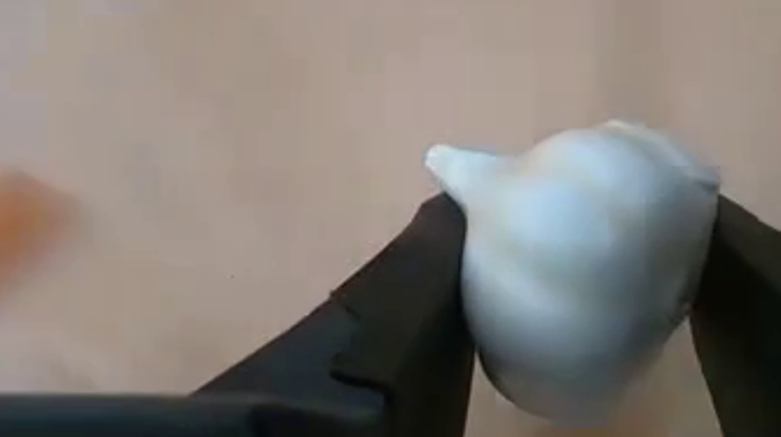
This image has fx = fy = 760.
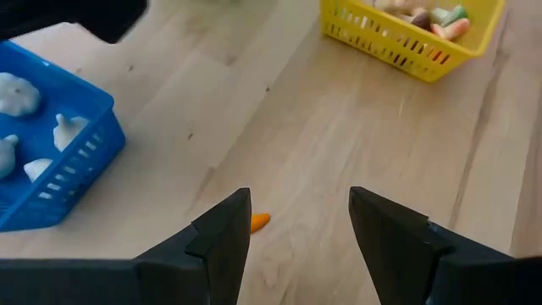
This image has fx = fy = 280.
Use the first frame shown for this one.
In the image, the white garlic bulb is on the right.
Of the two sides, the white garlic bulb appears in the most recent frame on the left.
